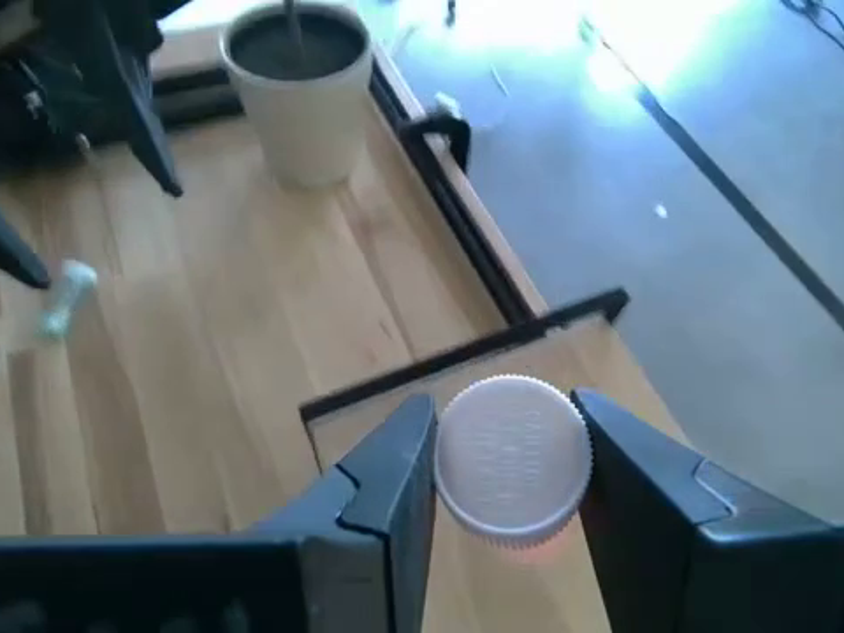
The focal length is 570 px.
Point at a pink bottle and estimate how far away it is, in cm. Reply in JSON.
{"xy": [512, 456], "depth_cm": 8.9}
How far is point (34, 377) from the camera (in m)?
0.47
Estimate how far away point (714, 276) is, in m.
1.71
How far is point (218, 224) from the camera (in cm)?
57.1
